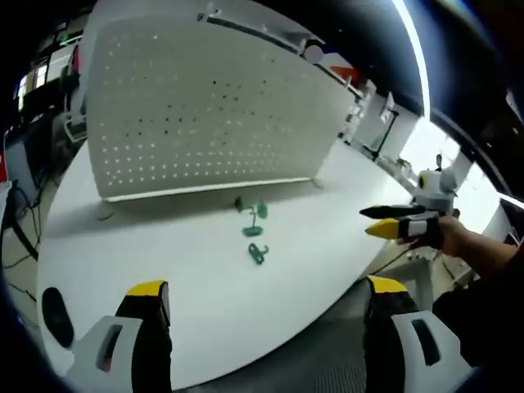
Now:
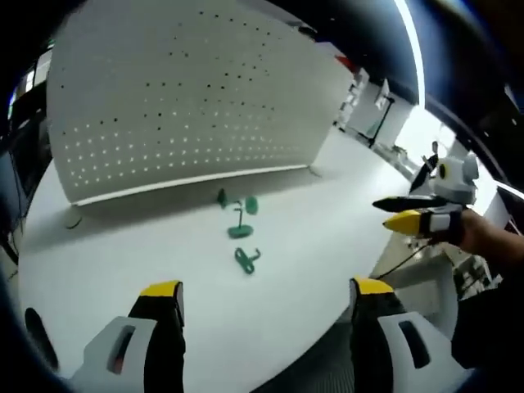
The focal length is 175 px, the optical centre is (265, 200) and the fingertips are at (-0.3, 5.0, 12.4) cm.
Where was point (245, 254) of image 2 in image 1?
[257, 248]
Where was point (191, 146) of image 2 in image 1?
[214, 158]
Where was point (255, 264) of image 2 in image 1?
[265, 256]
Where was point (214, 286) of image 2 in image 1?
[231, 274]
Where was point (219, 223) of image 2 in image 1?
[235, 224]
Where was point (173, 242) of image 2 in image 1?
[198, 237]
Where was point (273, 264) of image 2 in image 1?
[280, 260]
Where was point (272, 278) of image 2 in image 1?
[278, 270]
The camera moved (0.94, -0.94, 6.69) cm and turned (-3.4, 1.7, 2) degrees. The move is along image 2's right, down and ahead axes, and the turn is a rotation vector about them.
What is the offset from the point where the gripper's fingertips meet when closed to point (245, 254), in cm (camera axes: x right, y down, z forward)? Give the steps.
In image 1: (257, 248)
Lens distortion: small
With the camera's turn undone = (257, 248) rotated by (3.4, -1.7, -2) degrees = (253, 237)
Shift in y = 237 − 254 = -17 px
Pixels from centre = 237 − 200 = 37 px
Depth = (focal length × move down − pixels from centre × move ahead) / shift = (175 × (-0.94) − 37 × 6.69) / (-17) = (-164.5 − 247.53) / (-17) = -412.03 / (-17) = 24.2 cm
Right of the camera ≈ -2.9 cm
Down from the camera ≈ 7.8 cm
Offset = (right, down, depth) − fingertips = (-2.9, 7.8, 24.2) − (-0.3, 5.0, 12.4) = (-2.6, 2.8, 11.8) cm
Would the fingertips close on that exact spot? no
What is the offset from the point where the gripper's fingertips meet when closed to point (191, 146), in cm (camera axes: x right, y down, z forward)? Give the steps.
In image 1: (214, 158)
Lens distortion: too large to triangulate
Estimated depth ≈ 29.7 cm
Right of the camera ≈ -13.9 cm
Down from the camera ≈ -10.3 cm
Offset = (right, down, depth) − fingertips = (-13.9, -10.3, 29.7) − (-0.3, 5.0, 12.4) = (-13.6, -15.3, 17.3) cm
Would the fingertips close on that exact spot? no
